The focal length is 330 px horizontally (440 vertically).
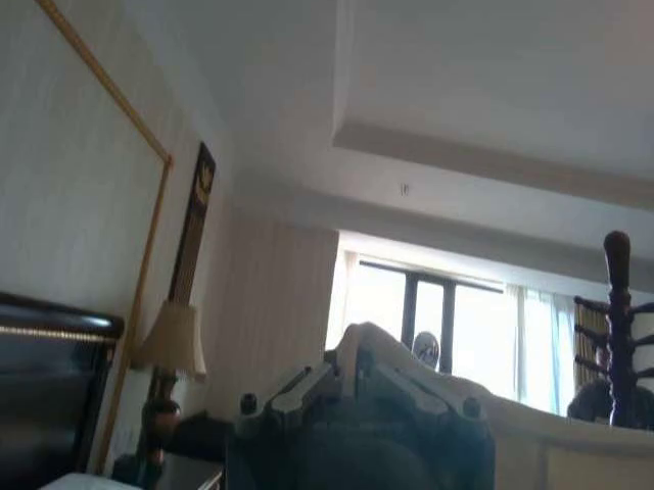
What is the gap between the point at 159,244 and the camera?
2156 millimetres

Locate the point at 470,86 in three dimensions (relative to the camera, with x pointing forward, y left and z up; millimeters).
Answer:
(2166, -903, 795)

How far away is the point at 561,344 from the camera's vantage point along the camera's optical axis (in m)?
4.552

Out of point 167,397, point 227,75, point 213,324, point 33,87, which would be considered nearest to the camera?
point 33,87

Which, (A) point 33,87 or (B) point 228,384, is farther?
(B) point 228,384

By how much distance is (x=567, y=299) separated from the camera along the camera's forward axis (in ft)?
15.550

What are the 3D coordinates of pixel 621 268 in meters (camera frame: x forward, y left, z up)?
(1.380, -1.209, -0.066)

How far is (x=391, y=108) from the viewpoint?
97.99 inches

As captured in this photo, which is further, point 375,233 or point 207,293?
point 375,233

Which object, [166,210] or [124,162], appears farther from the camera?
[166,210]

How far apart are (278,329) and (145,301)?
1.654 m

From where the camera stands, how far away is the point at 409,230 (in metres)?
3.683

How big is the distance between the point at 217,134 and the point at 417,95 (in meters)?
1.637

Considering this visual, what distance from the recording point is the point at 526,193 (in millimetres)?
2902

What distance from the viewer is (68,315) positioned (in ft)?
4.547

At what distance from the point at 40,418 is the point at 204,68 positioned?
174.4 cm

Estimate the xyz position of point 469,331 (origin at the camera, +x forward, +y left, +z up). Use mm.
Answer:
(4822, -1995, -909)

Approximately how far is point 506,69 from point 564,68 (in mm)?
311

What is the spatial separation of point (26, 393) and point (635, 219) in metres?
4.270

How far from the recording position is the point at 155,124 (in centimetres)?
196.0

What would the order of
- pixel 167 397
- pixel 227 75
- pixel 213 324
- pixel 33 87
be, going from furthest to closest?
pixel 213 324, pixel 227 75, pixel 167 397, pixel 33 87

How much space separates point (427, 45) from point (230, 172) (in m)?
2.068

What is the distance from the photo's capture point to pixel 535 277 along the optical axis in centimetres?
389.9
